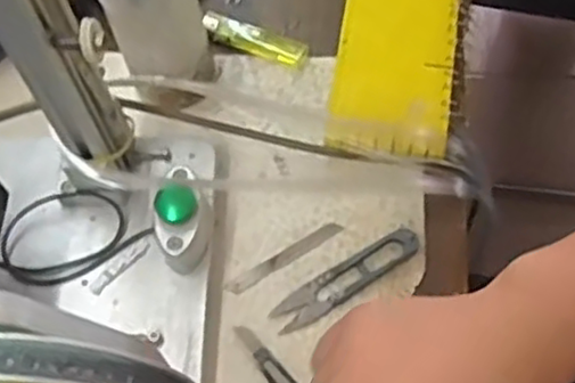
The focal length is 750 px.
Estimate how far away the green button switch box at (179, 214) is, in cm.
43.7
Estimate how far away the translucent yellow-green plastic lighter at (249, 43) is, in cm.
53.2
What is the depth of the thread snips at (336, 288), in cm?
46.3
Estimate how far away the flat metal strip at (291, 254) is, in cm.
47.2
